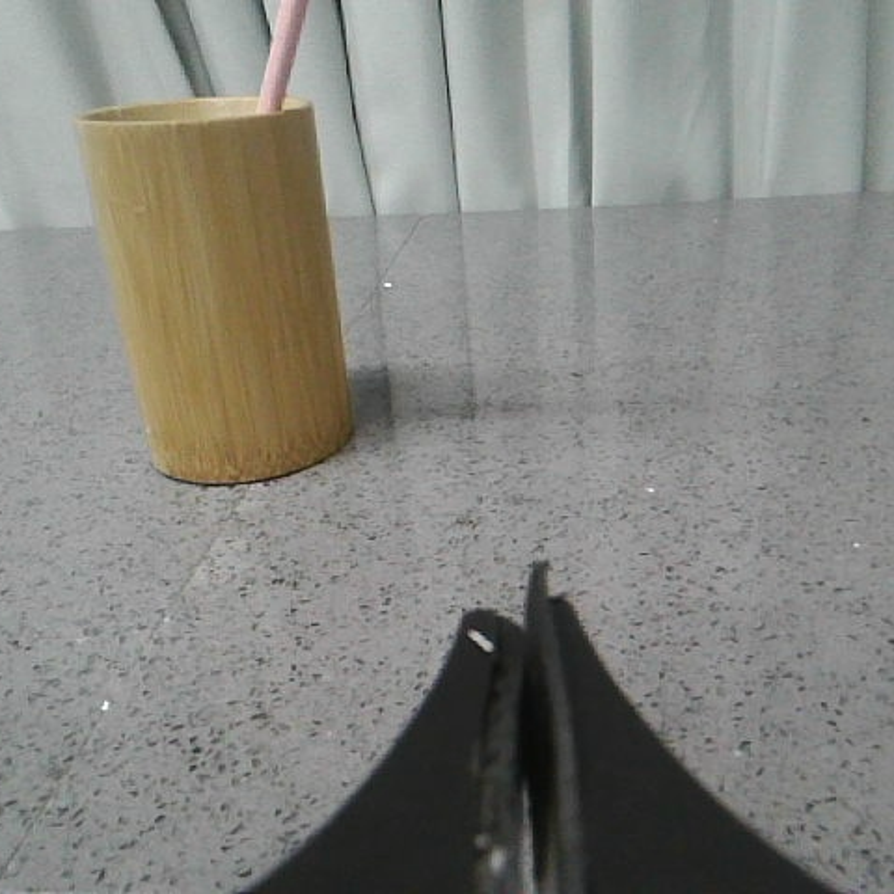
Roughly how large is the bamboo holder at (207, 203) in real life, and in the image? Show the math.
Real size ≈ 15.0 cm
Opposite edges: (192, 100), (244, 481)
Size in the image = √((244 - 192)² + (481 - 100)²) = 385 px
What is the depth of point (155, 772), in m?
0.218
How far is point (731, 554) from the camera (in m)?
0.285
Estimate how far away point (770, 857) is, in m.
0.064
